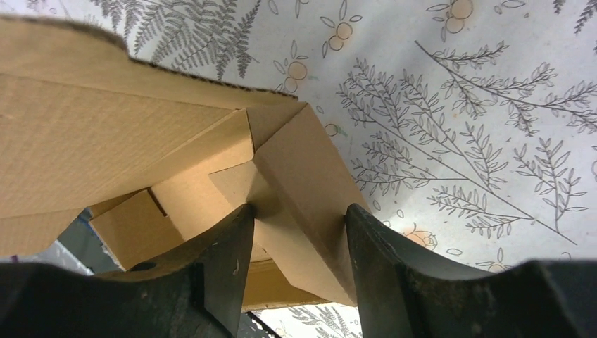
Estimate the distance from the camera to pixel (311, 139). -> ~0.147 meters
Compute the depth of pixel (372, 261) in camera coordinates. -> ~0.093 meters
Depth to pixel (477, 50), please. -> ~0.155 meters
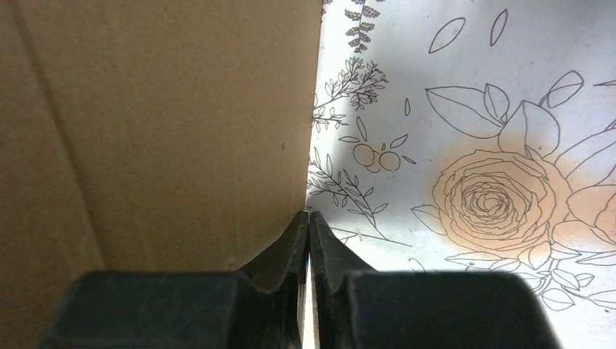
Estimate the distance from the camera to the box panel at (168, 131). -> ~0.083 meters
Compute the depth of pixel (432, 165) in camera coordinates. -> ~0.112 meters
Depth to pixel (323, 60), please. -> ~0.117 meters
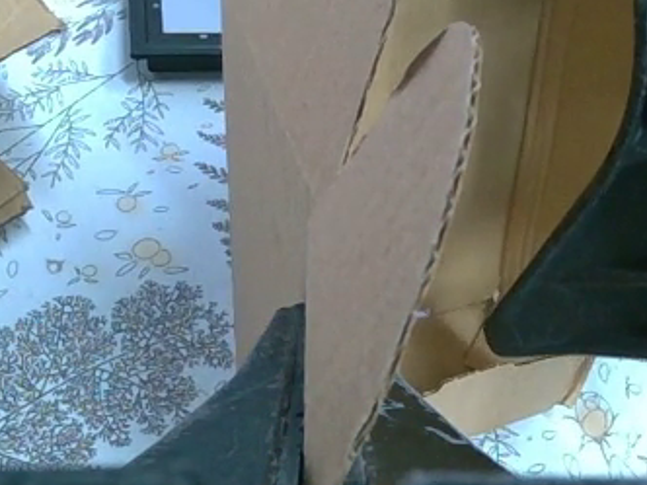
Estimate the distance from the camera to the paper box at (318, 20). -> ~0.126 meters
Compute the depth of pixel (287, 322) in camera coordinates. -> ~0.124 meters
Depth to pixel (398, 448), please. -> ~0.083 meters
